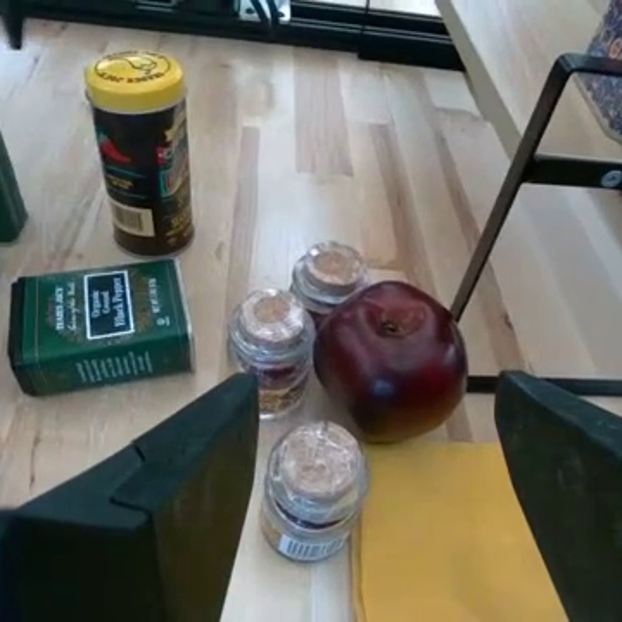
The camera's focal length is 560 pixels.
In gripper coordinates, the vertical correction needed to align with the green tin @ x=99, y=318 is 1.7 inches down.
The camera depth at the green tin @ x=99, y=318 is 10.5 inches.
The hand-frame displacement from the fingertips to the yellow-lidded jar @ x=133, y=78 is 4.1 inches left, 2.5 inches up and 7.7 inches forward.
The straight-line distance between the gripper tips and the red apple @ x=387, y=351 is 4.8 inches.
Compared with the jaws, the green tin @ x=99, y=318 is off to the left.
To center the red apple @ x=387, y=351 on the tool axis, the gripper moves 0.6 inches right and 1.7 inches down.
